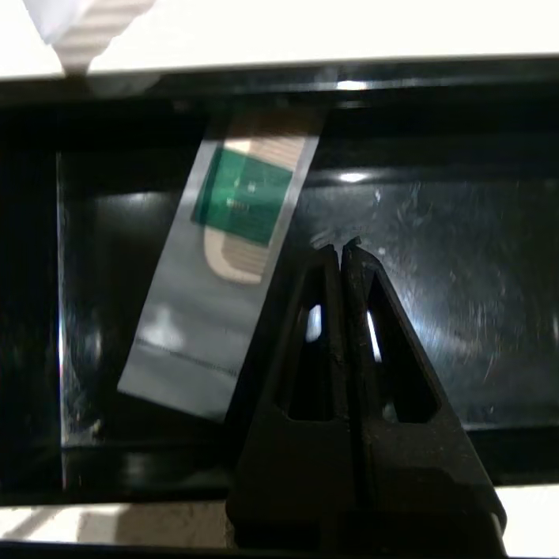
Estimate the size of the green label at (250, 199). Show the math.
True span: about 2.9 cm
Edges: (204, 182), (280, 210)
Span in pixels = sqrt((280 - 204)^2 + (210 - 182)^2) = 81 px
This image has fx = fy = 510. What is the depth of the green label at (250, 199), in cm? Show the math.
Distance = focal length * true span / span in pixels = 510 * 2.9 / 81 = 18.3 cm
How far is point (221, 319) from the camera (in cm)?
18.4
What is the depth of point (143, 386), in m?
0.19
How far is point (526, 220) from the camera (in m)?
0.19
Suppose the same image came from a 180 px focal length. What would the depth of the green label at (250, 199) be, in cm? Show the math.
Distance = focal length * true span / span in pixels = 180 * 2.9 / 81 = 6.4 cm
